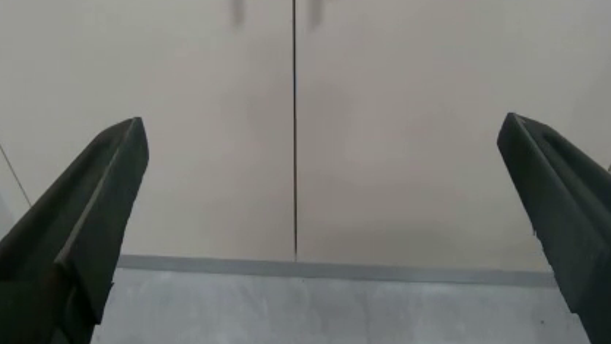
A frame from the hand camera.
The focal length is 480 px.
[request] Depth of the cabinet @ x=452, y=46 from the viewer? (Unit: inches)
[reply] about 20.7 in
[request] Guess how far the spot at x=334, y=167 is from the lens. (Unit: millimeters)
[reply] about 651 mm
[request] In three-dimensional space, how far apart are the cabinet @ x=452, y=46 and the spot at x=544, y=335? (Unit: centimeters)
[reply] about 55.1 cm
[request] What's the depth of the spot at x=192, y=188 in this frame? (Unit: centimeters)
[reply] about 68.1 cm
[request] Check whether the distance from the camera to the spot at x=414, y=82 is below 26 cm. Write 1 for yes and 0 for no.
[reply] 0
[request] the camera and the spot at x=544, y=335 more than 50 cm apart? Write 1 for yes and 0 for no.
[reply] 1
